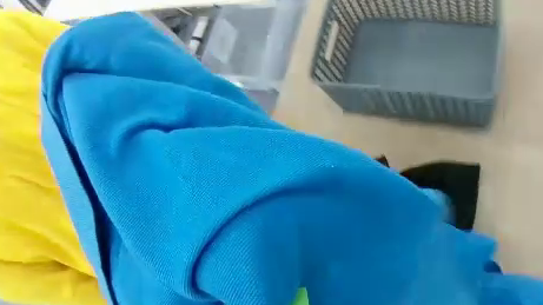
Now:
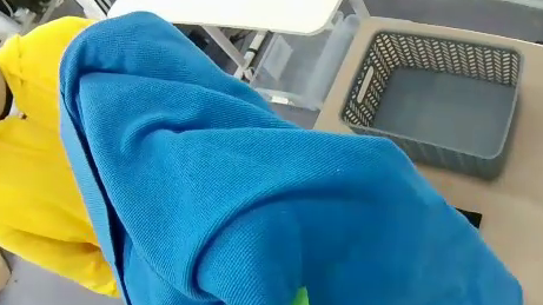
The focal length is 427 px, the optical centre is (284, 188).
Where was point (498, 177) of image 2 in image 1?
[491, 122]
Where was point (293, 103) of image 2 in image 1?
[247, 86]
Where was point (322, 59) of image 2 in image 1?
[271, 36]
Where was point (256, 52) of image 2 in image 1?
[200, 40]
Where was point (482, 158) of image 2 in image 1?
[475, 100]
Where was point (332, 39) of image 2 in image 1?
[279, 16]
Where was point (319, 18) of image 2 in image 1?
out of view
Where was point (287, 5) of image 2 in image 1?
out of view
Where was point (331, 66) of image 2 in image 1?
[281, 42]
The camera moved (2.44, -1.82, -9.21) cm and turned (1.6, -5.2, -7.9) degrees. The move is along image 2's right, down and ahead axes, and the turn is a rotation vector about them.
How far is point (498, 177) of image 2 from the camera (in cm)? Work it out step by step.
Same point in image 1: (491, 122)
Lens distortion: too large to triangulate
Depth by eye ~ 71.5 cm
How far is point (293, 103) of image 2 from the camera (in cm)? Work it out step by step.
Same point in image 1: (247, 86)
Lens distortion: small
Corrected for the turn = (247, 86) rotated by (-1.6, 5.2, 7.9) degrees = (299, 97)
Shift in x = 299 - 293 = 6 px, too small to triangulate
Depth by eye ~ 206.1 cm
